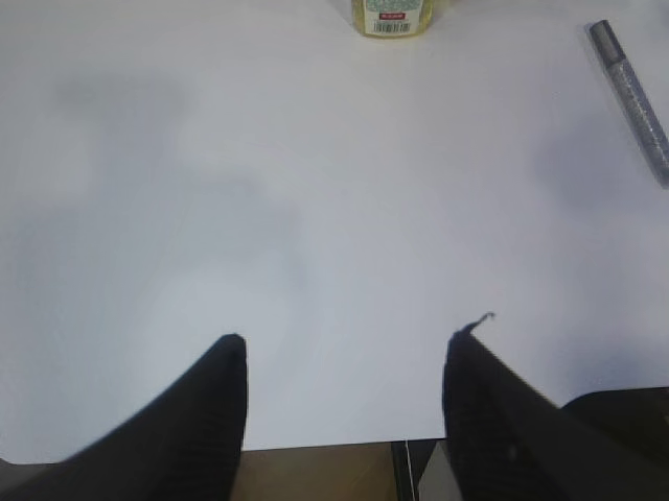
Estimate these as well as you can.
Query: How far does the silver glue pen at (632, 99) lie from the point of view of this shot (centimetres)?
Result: Somewhere near 37.1 cm.
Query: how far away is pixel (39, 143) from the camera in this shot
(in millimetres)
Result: 401 mm or so.
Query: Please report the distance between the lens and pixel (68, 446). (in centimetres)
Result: About 37.7 cm from the camera.
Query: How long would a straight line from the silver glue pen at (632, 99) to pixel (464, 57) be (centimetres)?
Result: It comes to 12.2 cm.
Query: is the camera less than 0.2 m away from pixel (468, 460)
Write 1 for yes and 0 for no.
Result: 1
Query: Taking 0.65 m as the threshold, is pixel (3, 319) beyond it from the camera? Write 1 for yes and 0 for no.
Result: 0
